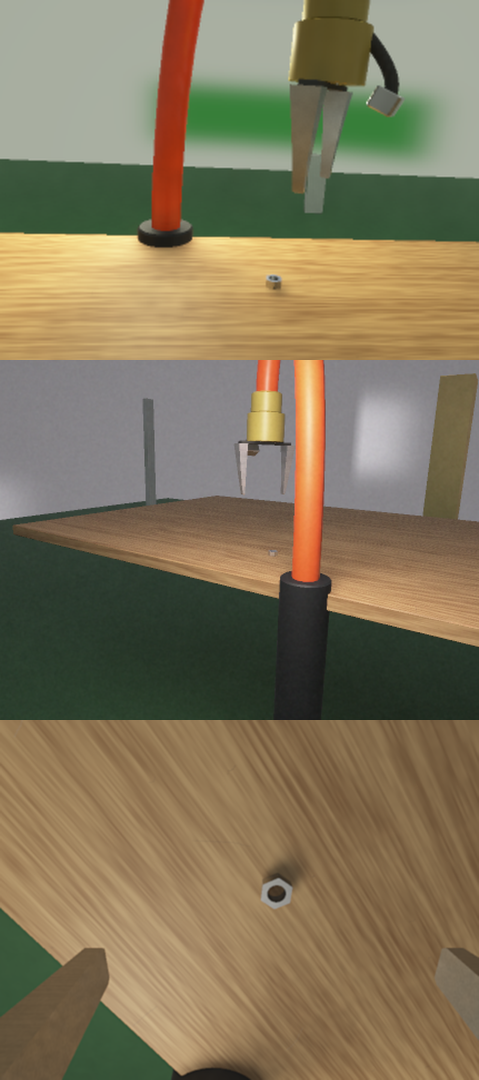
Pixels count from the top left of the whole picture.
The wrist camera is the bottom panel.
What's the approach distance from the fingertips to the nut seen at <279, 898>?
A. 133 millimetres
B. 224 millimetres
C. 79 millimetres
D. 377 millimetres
A
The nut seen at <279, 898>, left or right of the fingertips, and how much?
17 millimetres right.
